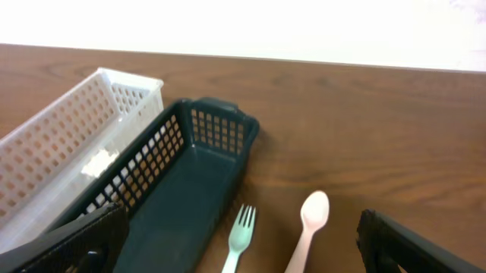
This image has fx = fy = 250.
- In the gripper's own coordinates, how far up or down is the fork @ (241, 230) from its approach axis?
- down by 16.0 centimetres
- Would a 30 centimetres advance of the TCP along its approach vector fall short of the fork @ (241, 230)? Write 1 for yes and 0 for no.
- 0
